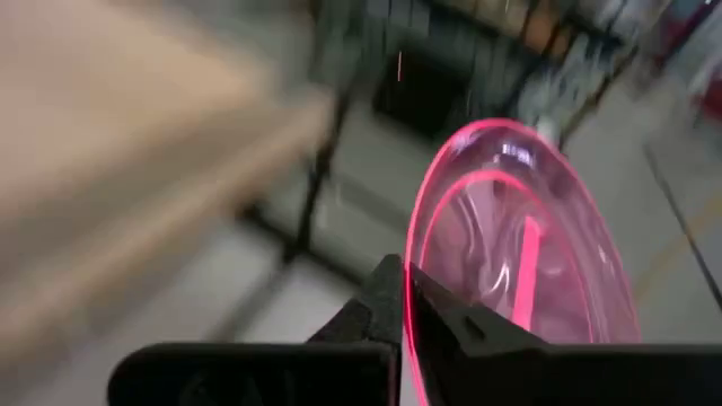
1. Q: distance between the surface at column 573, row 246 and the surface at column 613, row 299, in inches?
Best guess: 1.1 in.
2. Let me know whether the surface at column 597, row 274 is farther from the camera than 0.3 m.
No
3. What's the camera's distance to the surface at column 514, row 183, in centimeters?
Its depth is about 17.3 cm.
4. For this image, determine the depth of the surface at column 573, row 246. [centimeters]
17.3 cm or so.
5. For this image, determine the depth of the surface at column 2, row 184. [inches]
Roughly 10.8 in from the viewpoint.
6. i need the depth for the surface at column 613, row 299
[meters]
0.162 m or so.
